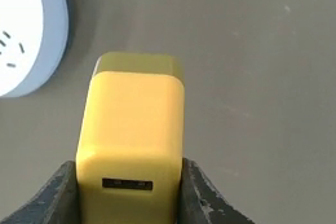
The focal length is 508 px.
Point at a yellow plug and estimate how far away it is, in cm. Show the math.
Position in the image: (133, 112)
Edges: (77, 150), (182, 156)
Apparent size = sqrt((182 - 77)^2 + (156 - 150)^2) = 105 px
Physical size ≈ 2.7 cm
Distance = focal length * physical size / apparent size = 508 * 2.7 / 105 = 13.1 cm
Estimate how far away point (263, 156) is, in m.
0.32
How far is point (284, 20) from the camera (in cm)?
31.5
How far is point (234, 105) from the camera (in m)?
0.33
